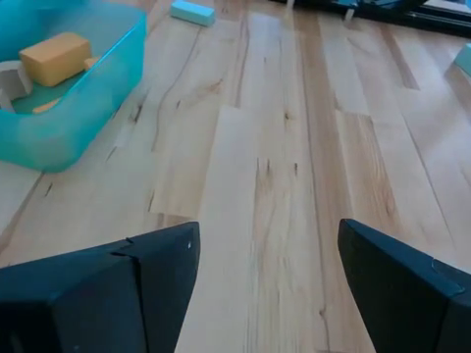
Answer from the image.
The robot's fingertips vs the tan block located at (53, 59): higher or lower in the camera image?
The robot's fingertips are lower in the camera image.

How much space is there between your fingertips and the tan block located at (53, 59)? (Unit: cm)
31.3 cm in a straight line.

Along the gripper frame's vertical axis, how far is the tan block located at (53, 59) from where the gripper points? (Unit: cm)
Go 6.1 cm up.

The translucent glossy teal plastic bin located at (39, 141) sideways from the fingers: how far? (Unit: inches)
Estimate: 6.1 in left.

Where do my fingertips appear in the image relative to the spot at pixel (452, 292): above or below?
In the image, the fingertips are above the spot at pixel (452, 292).

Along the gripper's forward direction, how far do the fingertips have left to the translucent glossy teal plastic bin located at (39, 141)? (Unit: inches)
Still 4.9 in.

